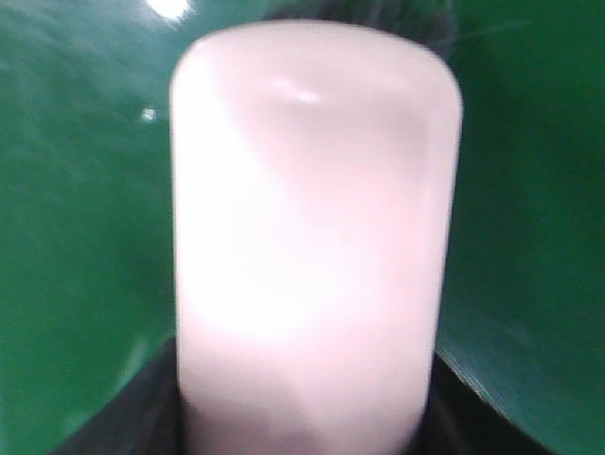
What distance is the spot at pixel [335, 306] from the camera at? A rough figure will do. 9 cm
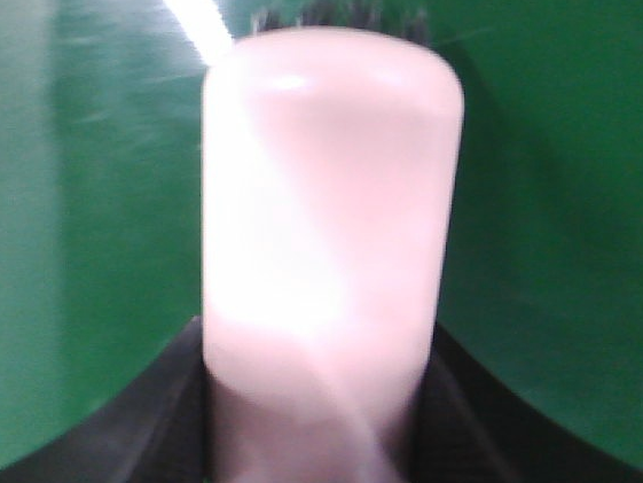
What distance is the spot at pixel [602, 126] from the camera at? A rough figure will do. 14 cm
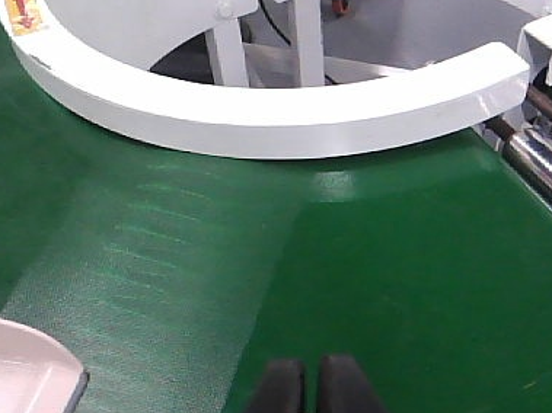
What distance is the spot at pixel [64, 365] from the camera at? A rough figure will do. 40 cm
